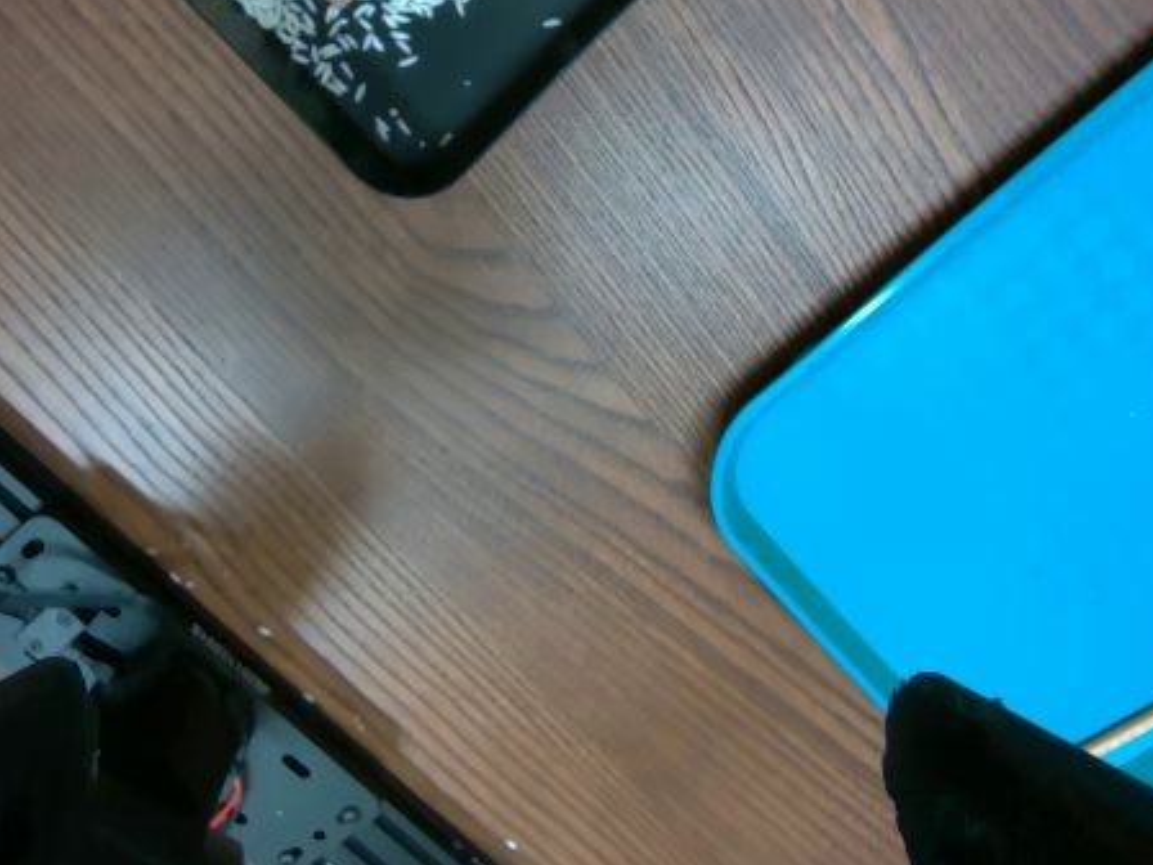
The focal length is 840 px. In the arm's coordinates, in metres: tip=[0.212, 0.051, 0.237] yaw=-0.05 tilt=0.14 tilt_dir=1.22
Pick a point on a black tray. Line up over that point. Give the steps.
Black tray: at (487, 52)
Where the gripper would land: (467, 299)
Gap right in the picture ≈ 0.007 m
Gap up in the picture ≈ 0.090 m
Picture right, in the arm's axes = (cos(yaw), sin(yaw)) = (cos(-0.05), sin(-0.05)) = (0.999, -0.050)
Picture up, in the arm's axes = (-sin(yaw), cos(yaw)) = (0.050, 0.999)
Move = gap right · picture right + gap up · picture up = 0.007 · (0.999, -0.050) + 0.090 · (0.050, 0.999) = (0.011, 0.090) m
Target = tip + move = (0.212, 0.051) + (0.011, 0.090) = (0.223, 0.141) m
Length of the move = √(0.011² + 0.090²) = 0.091 m
Lined up already (within 0.02 m)? 0.091 ≥ 0.02, so no
